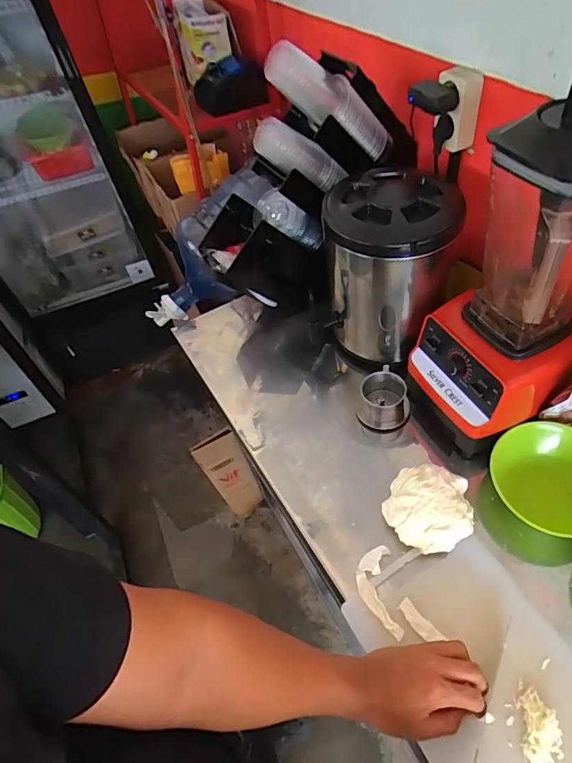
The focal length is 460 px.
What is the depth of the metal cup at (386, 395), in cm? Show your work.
Opposite edges: (385, 367), (384, 433)
Real span: about 11.1 cm
Span in the image = sqrt((385 - 384)^2 + (433 - 367)^2) = 66 px
Distance from the camera = focal length * real span / span in the image = 460 * 11.1 / 66 = 77.4 cm
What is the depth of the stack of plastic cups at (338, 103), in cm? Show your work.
Opposite edges: (265, 60), (391, 141)
Real span: about 24.5 cm
Span in the image = sqrt((391 - 265)^2 + (141 - 60)^2) = 150 px
Distance from the camera = focal length * real span / span in the image = 460 * 24.5 / 150 = 75.1 cm
